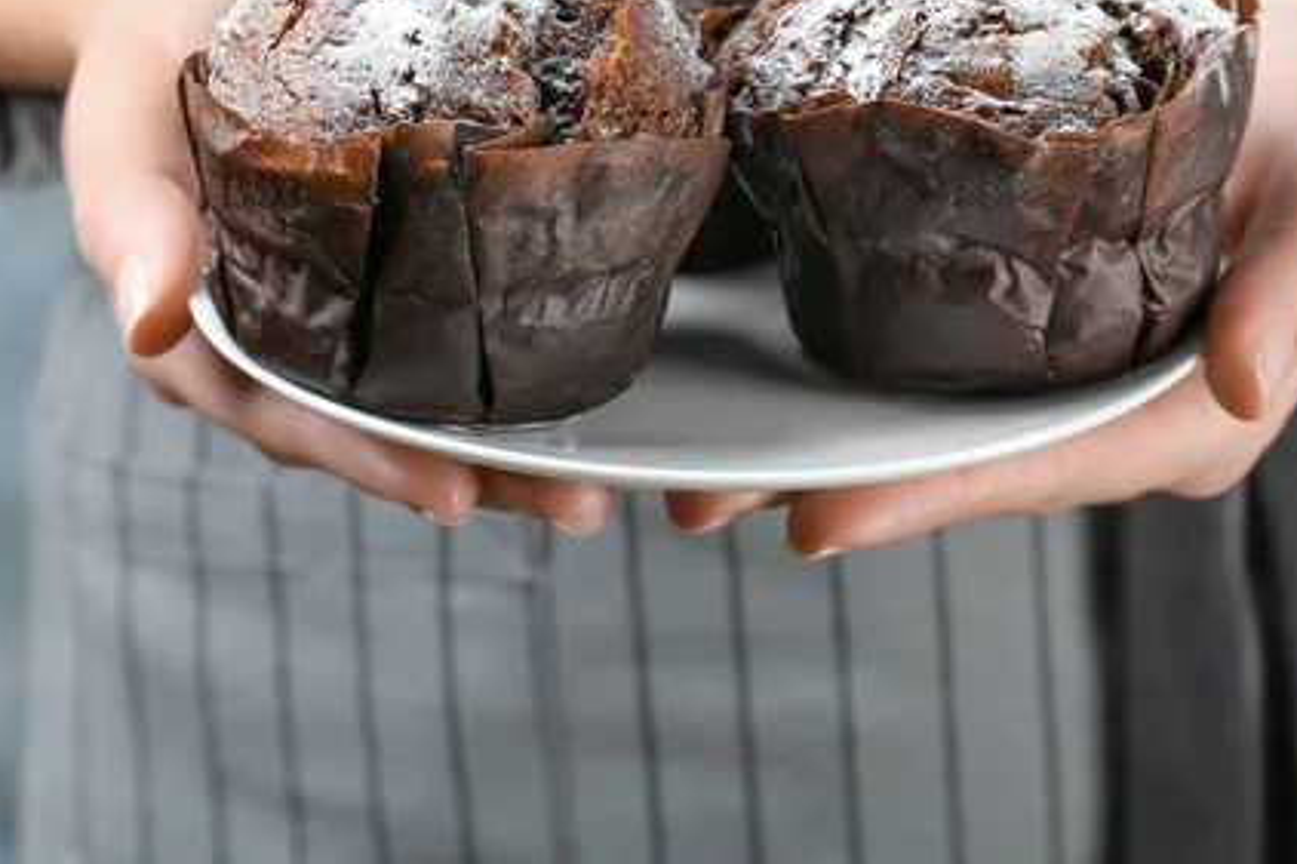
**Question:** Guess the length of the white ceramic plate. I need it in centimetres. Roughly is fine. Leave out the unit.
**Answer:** 15

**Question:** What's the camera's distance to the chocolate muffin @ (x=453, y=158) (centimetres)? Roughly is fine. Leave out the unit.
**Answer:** 49

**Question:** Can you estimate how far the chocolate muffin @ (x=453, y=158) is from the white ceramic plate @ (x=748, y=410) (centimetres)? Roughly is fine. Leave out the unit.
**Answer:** 6

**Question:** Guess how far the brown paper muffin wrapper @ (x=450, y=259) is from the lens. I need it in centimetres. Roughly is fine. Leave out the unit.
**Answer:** 50

